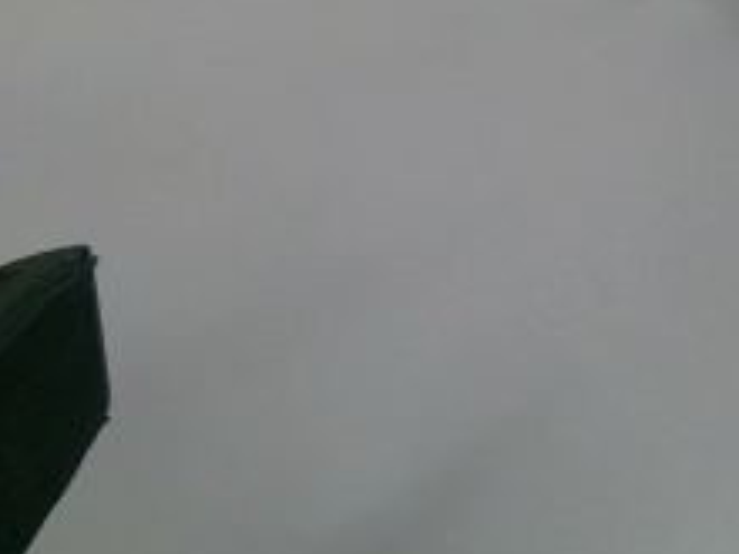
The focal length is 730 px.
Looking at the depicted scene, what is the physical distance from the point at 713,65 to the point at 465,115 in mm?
123

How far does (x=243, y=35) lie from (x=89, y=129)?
0.087 m

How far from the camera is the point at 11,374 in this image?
0.071 meters

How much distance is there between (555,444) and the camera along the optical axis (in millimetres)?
177

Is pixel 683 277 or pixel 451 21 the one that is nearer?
pixel 683 277

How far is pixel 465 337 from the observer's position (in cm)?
19.9

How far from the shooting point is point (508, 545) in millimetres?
159

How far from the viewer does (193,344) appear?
194 millimetres

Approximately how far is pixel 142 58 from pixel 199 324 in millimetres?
149

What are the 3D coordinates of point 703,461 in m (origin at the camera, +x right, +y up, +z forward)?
(0.080, -0.044, 0.175)

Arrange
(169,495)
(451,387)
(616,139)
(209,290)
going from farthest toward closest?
1. (616,139)
2. (209,290)
3. (451,387)
4. (169,495)

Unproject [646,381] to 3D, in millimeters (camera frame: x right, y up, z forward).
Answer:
(72, -27, 191)

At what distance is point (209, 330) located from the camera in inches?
7.77

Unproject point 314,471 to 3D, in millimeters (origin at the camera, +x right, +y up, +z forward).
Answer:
(-13, -44, 170)

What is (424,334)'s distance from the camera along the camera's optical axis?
0.200m

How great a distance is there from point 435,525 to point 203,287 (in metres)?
0.093

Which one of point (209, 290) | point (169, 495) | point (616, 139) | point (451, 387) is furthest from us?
point (616, 139)

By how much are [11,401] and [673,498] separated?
0.482 feet

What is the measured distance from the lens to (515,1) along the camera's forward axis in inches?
13.58

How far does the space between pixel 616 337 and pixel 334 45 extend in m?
0.180

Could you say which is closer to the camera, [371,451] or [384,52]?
[371,451]

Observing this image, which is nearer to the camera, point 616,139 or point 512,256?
point 512,256

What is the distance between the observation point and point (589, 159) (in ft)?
0.848
